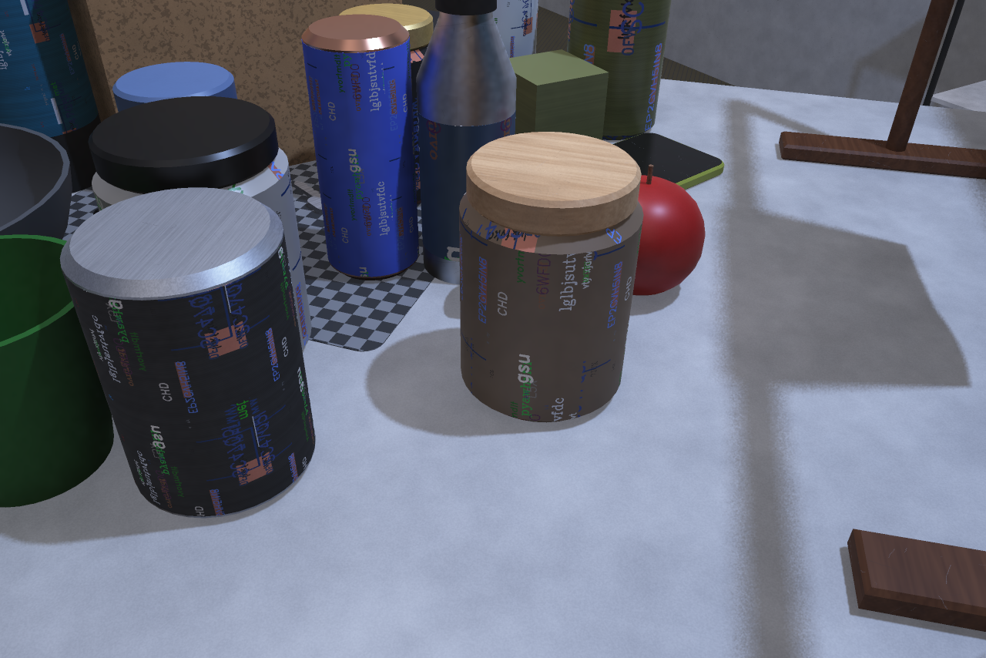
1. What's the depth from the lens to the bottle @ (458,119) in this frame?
40.2 centimetres.
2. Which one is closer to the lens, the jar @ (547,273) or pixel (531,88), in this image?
The jar @ (547,273).
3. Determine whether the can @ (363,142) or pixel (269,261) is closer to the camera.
Pixel (269,261).
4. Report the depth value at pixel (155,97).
37.9 centimetres.
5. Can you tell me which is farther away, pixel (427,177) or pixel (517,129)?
Pixel (517,129).
